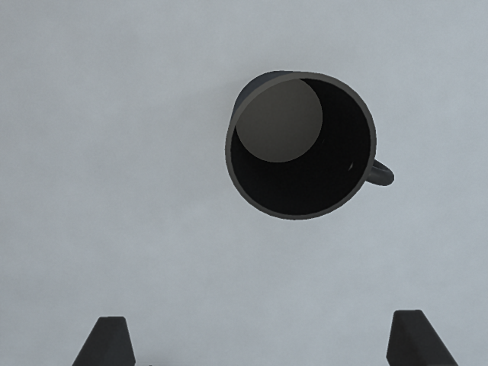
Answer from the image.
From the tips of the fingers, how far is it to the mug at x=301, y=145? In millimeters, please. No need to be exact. 200 mm
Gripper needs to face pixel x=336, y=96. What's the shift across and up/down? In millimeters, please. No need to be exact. right by 50 mm, up by 64 mm
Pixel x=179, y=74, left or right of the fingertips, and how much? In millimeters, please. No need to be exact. left by 61 mm
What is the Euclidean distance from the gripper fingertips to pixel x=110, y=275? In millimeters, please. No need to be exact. 270 mm
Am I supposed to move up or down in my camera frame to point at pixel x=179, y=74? up
